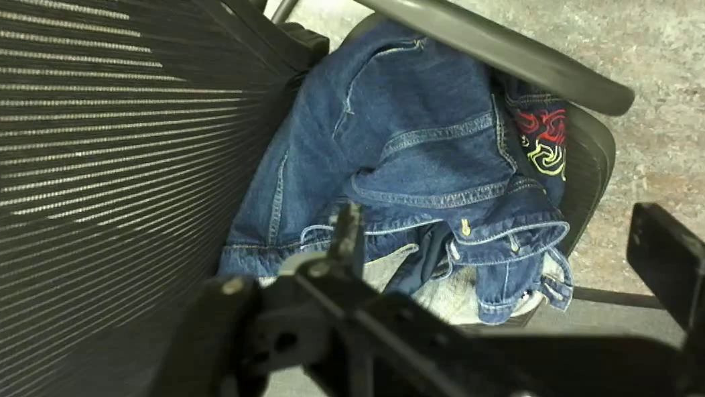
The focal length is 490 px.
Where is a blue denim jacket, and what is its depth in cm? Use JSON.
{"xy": [399, 141], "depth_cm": 46.3}
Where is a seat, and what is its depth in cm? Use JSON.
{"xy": [137, 70], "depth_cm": 33.5}
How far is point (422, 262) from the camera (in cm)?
60.7
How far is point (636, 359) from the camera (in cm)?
8.9
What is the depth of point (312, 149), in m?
0.617
